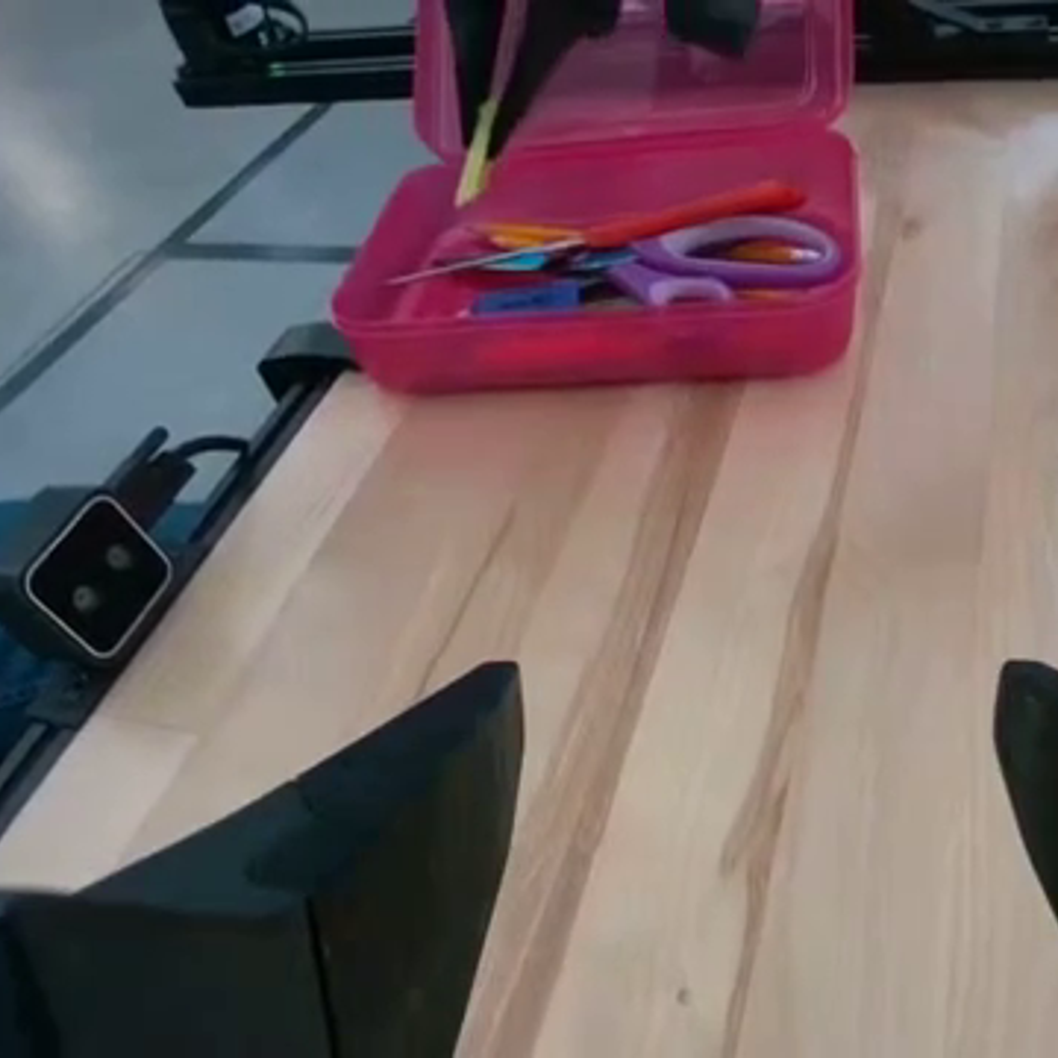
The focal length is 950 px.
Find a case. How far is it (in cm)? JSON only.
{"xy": [665, 121], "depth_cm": 46.9}
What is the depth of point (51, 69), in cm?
334.2
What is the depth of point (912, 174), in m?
0.469
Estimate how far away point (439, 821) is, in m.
0.078
